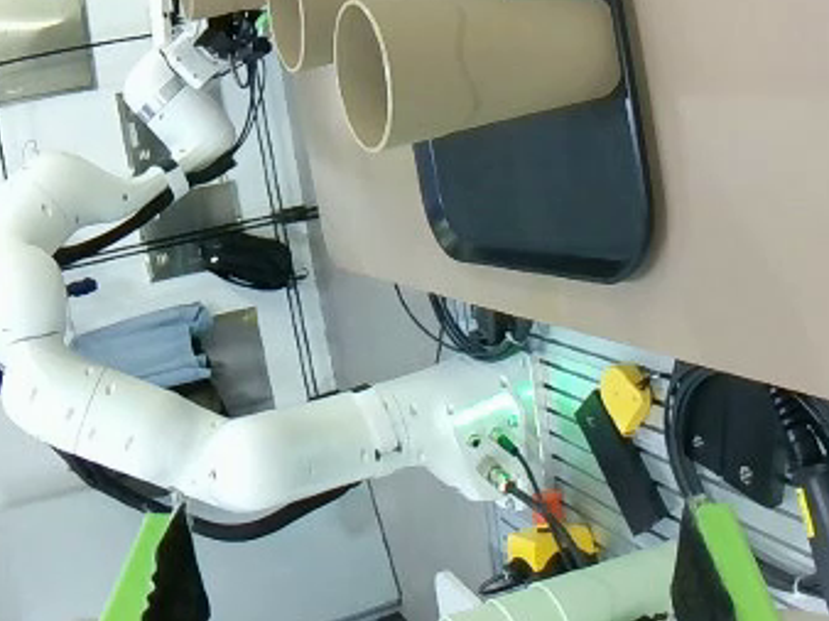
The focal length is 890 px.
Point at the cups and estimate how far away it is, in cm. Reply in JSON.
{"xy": [464, 65], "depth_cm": 46.6}
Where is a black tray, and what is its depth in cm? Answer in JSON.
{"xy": [575, 195], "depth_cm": 60.6}
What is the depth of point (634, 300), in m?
0.569
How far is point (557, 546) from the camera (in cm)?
96.8
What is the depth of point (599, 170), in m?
0.570
